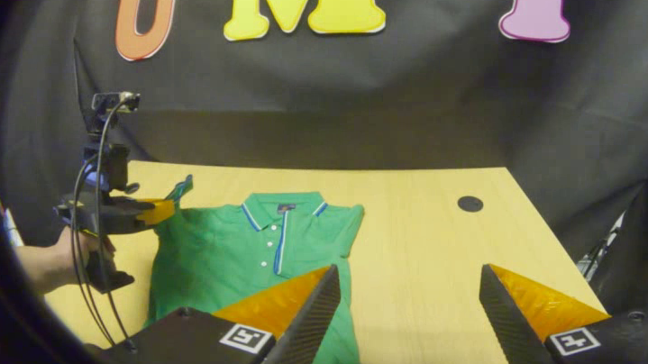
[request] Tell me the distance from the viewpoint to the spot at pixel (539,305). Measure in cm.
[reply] 8.2 cm
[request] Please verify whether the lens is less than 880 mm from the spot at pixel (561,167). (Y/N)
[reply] Y
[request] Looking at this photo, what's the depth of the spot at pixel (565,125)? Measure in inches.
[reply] 17.6 in
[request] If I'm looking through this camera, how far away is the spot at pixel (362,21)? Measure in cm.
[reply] 45.0 cm
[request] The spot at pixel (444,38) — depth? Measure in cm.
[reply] 42.4 cm
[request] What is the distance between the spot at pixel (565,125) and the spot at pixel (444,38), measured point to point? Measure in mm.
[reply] 349 mm
